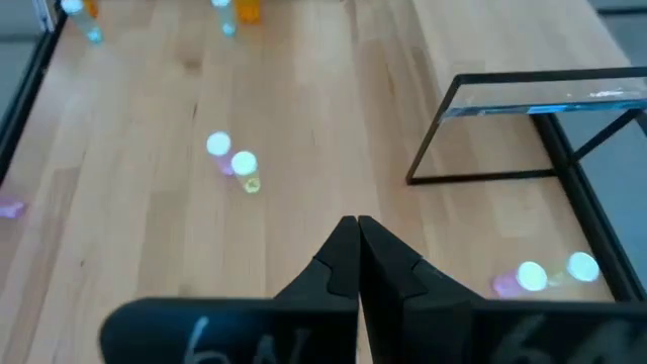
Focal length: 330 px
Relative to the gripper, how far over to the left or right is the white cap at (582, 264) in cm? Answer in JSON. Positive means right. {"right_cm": 24.0}
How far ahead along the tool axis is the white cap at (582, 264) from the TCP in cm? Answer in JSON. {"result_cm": 16.8}
